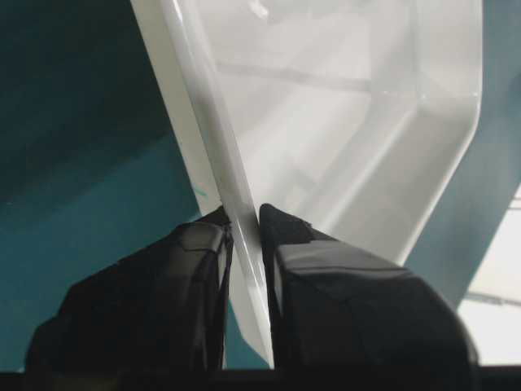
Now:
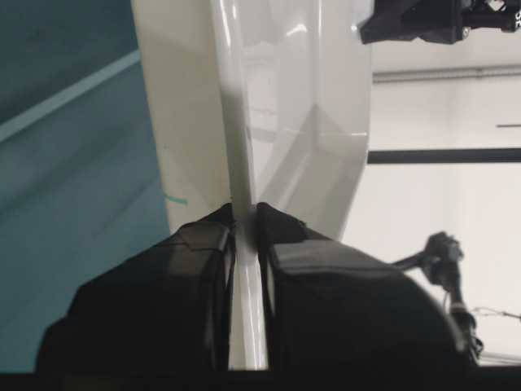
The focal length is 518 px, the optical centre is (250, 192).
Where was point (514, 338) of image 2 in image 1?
out of view
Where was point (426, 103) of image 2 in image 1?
out of view
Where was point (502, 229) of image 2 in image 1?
out of view
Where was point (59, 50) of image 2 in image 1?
out of view
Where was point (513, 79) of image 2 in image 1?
out of view
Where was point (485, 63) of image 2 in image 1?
out of view
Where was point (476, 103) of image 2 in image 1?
out of view
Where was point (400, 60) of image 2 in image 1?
out of view
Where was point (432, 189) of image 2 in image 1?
out of view
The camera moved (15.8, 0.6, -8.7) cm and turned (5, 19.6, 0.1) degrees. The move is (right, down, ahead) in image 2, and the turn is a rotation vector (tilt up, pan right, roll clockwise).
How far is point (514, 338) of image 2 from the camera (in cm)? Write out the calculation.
Match in image 1: out of view, so can't triangulate
Depth ≈ 140.7 cm
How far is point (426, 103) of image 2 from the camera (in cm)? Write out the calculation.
Match in image 1: out of view, so can't triangulate
Depth ≈ 122.7 cm
